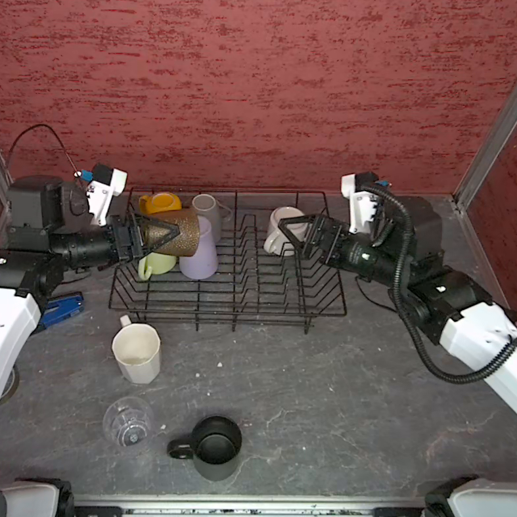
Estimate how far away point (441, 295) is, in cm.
55.8
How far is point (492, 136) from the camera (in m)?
1.111
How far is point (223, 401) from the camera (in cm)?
89.6
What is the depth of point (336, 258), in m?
0.679
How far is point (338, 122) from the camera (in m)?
1.096
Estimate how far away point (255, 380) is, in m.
0.921
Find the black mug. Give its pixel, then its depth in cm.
(214, 445), 83.4 cm
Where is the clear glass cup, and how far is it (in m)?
(128, 422), 0.862 m
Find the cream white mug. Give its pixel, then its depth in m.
(136, 347), 0.902 m
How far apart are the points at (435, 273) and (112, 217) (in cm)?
42.5
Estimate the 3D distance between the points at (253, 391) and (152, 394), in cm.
19.2
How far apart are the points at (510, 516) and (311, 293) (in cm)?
53.2
